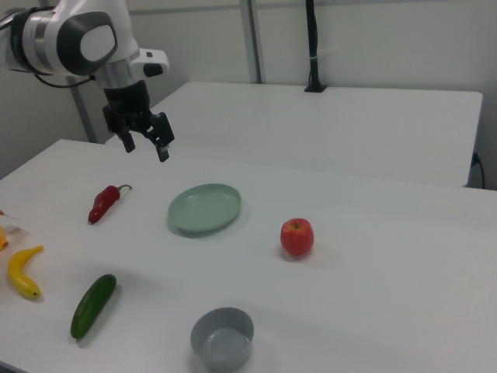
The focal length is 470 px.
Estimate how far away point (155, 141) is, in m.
0.895
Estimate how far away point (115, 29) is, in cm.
76.2
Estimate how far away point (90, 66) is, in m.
0.720
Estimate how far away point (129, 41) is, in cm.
79.7
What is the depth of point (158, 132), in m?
0.872
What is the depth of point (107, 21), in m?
0.730
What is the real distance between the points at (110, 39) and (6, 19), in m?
0.161
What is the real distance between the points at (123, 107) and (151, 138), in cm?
8.1
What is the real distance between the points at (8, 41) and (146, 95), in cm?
23.8
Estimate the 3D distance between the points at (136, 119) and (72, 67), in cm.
19.5
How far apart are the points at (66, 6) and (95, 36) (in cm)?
6.0
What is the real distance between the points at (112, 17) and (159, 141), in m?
0.240
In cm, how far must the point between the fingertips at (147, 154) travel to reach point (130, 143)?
4.6
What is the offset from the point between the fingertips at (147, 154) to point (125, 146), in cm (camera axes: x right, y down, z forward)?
-4.5, -1.6, 0.5
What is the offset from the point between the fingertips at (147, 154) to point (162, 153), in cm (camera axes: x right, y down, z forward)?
3.9, 0.1, -4.2
